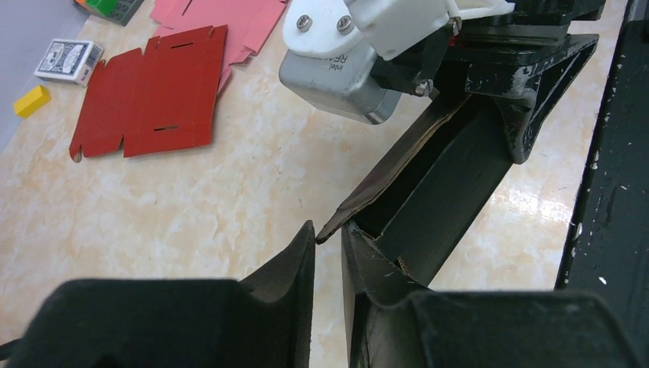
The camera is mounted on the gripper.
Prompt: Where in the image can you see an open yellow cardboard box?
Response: not in the image

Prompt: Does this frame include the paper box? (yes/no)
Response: yes

